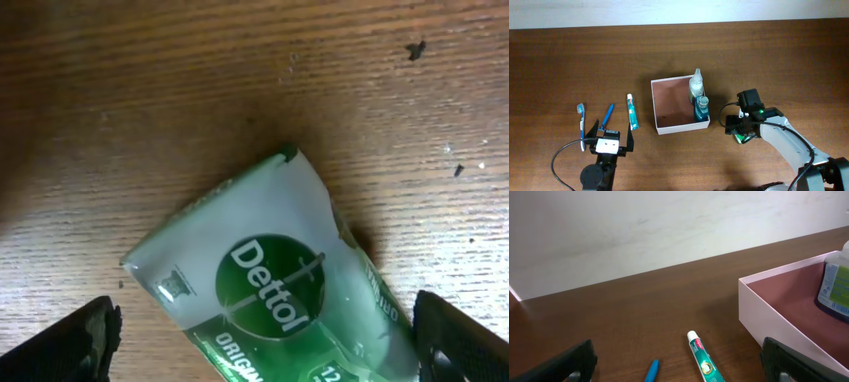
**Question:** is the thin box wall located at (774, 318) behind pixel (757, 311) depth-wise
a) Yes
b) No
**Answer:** b) No

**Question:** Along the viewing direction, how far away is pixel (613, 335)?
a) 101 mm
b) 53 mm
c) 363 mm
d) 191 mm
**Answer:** c) 363 mm

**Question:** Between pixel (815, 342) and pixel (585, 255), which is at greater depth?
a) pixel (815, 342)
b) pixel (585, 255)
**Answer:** b) pixel (585, 255)

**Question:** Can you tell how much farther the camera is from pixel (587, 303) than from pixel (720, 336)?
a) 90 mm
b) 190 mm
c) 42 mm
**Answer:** b) 190 mm

